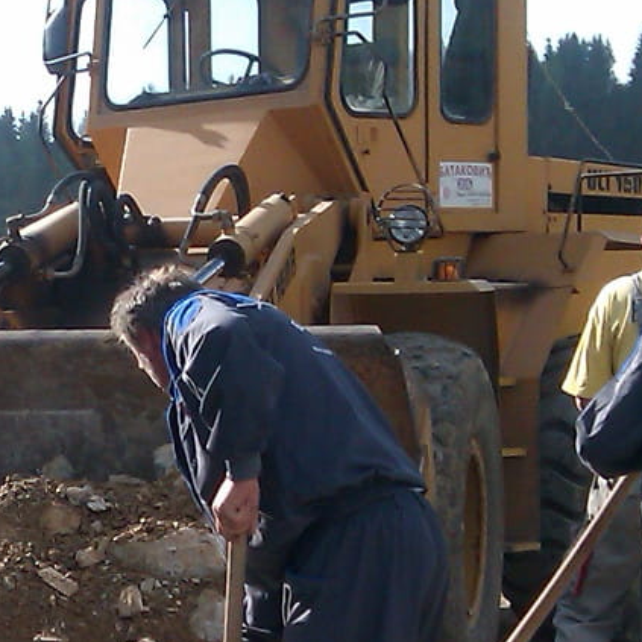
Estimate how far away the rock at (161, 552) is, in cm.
491.0
